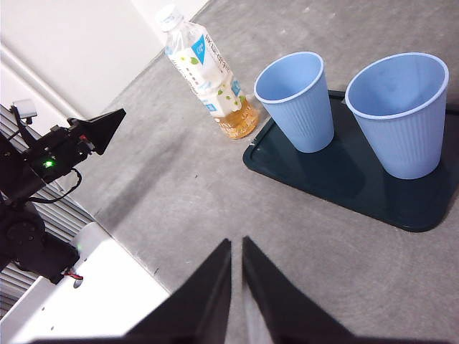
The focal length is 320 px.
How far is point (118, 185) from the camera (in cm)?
61.2
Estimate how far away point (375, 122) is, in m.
0.278
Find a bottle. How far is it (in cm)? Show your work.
Position in the image: (191, 50)
Opposite edges: (188, 83), (223, 58)
Size in the image = sqrt((223 - 188)^2 + (83 - 58)^2) = 43 px
Real size: about 5.8 cm
Distance from the camera = focal length * real size / size in the image = 320 * 5.8 / 43 = 43.2 cm
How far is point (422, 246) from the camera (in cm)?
30.0
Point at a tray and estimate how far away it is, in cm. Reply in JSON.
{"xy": [345, 175], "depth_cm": 38.1}
